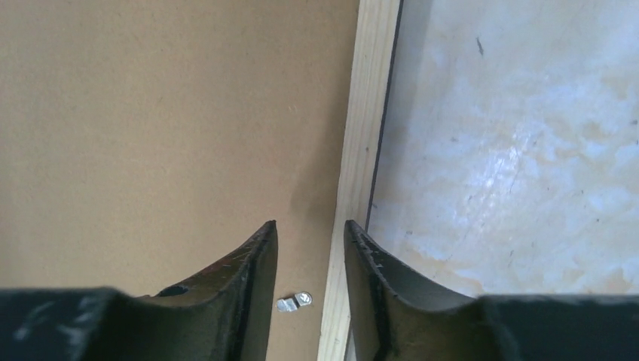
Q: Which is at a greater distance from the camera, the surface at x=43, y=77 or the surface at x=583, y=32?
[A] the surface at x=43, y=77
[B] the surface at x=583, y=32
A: A
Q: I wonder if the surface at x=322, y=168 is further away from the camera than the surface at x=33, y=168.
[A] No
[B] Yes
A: A
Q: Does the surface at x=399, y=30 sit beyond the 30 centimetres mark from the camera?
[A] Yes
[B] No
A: B
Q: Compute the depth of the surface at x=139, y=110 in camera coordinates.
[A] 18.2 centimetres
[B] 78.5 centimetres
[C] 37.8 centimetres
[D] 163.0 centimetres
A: A
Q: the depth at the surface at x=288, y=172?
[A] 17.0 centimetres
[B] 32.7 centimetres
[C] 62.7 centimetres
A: A
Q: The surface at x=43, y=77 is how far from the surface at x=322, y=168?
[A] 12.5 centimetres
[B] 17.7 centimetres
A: B
